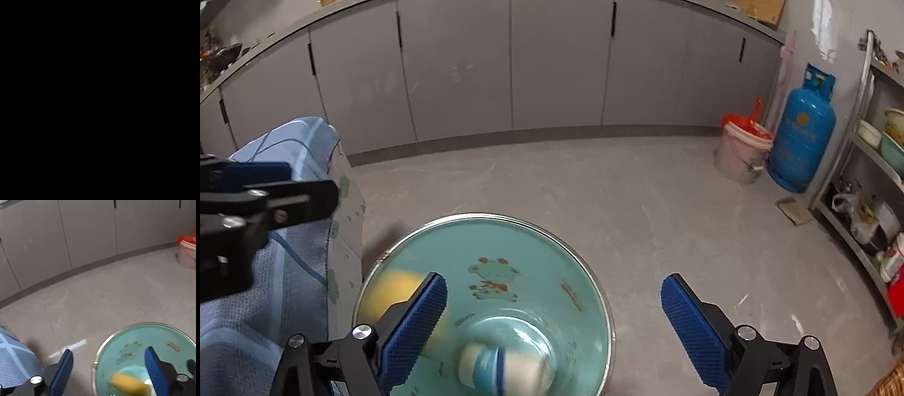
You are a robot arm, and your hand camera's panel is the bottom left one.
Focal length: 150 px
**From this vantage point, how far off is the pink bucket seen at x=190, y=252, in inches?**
Approximately 40.4 in

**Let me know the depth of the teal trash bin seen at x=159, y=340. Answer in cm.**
Approximately 30.0 cm

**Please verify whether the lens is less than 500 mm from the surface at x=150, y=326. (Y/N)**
Y

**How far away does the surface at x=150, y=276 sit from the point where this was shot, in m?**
Approximately 1.103 m

